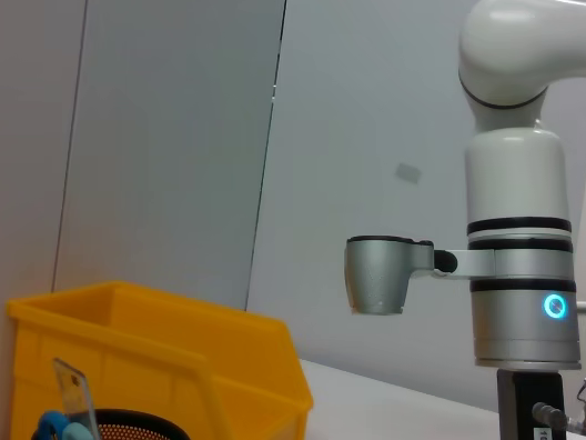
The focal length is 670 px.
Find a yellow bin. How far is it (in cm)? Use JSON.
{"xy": [167, 357], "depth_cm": 47.5}
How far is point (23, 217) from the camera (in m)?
0.54
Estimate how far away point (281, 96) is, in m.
0.94
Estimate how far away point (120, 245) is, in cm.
66.6
